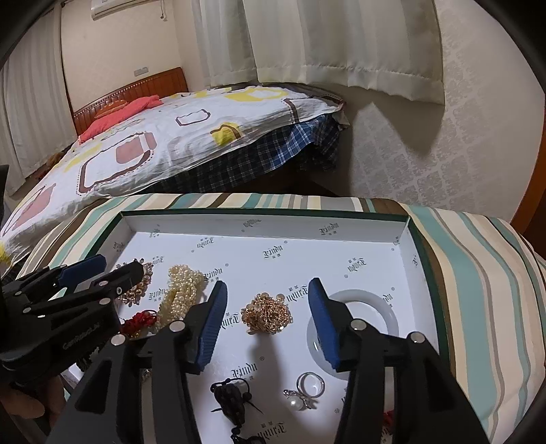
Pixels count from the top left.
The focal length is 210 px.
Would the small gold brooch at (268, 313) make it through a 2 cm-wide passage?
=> No
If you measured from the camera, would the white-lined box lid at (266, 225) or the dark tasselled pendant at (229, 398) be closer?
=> It's the dark tasselled pendant.
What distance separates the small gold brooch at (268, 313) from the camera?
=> The small gold brooch at (268, 313) sits about 15.0 cm away.
